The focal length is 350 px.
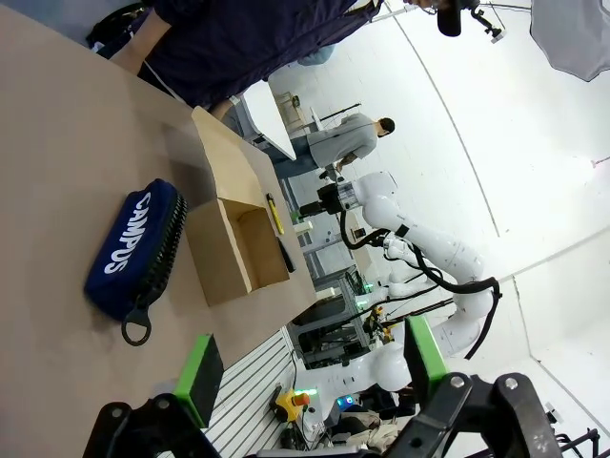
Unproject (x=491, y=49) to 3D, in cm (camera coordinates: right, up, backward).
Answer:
(240.7, 239.6, -357.9)

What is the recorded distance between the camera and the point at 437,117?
3.894m

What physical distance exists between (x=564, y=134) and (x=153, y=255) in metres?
4.699

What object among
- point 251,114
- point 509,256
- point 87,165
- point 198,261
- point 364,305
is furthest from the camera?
point 509,256

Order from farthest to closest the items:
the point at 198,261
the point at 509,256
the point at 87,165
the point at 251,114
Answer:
the point at 509,256 → the point at 251,114 → the point at 198,261 → the point at 87,165

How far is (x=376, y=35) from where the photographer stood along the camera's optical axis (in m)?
4.084

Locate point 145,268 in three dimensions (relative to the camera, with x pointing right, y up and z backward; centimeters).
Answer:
(-18.0, -3.9, -35.9)

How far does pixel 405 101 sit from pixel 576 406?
3.906 meters

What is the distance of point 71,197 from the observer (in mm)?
373

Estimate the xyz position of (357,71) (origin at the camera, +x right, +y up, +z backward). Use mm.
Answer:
(689, 2148, -4186)

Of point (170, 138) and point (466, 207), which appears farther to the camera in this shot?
point (466, 207)

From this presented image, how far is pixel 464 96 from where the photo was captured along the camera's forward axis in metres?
3.757

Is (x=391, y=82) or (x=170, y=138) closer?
(x=170, y=138)

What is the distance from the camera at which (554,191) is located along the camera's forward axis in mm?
3440

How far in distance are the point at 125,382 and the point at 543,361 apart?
4.493 metres

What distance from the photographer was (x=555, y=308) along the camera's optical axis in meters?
3.498

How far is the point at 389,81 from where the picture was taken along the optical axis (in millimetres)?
4057

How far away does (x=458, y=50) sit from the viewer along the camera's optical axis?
12.237 ft

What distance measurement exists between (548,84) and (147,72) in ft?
15.278

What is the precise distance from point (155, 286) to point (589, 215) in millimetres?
4709

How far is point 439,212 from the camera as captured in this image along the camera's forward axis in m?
3.955

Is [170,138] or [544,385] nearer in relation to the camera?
[170,138]

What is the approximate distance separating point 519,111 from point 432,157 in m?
1.337
